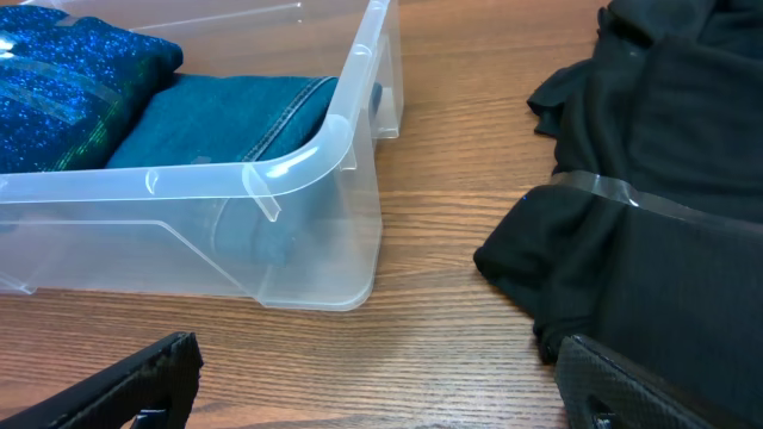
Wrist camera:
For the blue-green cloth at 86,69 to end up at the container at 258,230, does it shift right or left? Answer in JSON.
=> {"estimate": "right"}
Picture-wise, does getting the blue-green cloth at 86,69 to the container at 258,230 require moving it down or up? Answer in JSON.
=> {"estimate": "down"}
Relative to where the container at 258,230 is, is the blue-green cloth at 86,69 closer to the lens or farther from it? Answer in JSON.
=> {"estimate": "farther"}
